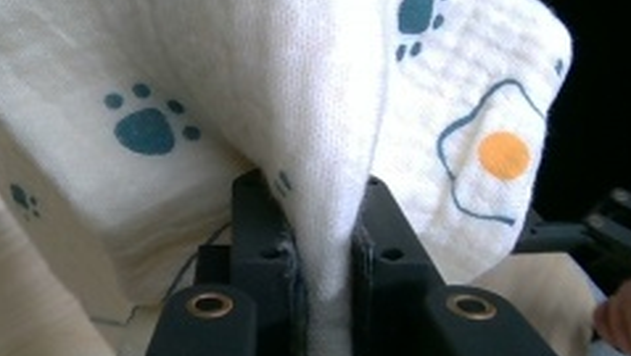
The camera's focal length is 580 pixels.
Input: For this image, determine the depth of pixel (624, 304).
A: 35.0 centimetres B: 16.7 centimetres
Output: A: 35.0 centimetres
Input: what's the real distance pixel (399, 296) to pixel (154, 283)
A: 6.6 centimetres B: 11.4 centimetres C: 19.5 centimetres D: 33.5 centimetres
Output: A: 6.6 centimetres
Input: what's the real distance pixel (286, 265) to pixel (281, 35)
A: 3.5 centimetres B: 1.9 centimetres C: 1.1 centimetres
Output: A: 3.5 centimetres
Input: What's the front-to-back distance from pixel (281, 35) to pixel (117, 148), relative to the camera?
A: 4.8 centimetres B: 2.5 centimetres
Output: B: 2.5 centimetres
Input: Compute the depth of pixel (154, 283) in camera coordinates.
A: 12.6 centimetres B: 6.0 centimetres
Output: A: 12.6 centimetres
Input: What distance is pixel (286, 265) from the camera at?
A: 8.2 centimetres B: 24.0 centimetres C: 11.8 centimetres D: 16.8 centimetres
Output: A: 8.2 centimetres
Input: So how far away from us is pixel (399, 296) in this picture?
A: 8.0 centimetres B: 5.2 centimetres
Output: A: 8.0 centimetres
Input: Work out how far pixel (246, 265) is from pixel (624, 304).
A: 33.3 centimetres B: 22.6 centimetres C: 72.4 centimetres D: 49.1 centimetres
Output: A: 33.3 centimetres
